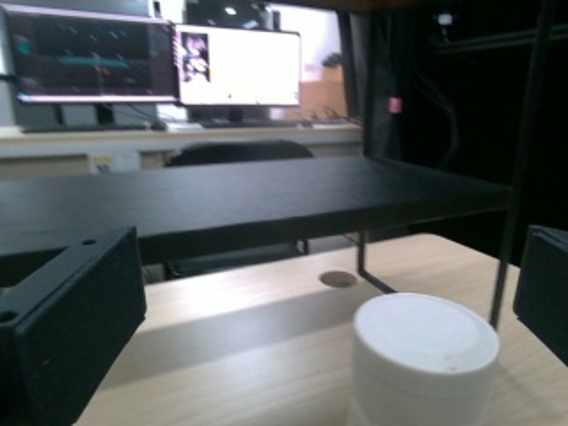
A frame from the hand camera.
- viewer distance to pixel (499, 52) (m): 1.2
- more distant of pixel (281, 94) / pixel (481, 224): pixel (281, 94)
- 3D dist pixel (208, 91) to pixel (499, 52) (m): 1.2
- pixel (208, 91) z distance from camera (m): 1.7
